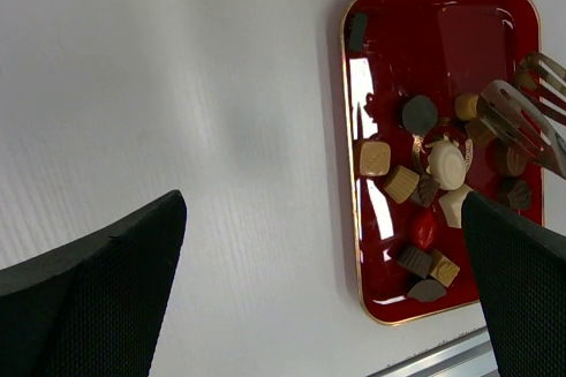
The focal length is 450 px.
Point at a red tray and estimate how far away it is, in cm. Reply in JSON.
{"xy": [440, 45], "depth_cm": 34.1}
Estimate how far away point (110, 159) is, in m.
0.27
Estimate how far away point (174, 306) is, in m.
0.29
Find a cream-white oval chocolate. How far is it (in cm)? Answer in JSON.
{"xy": [448, 168], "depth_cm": 33.9}
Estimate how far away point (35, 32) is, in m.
0.25
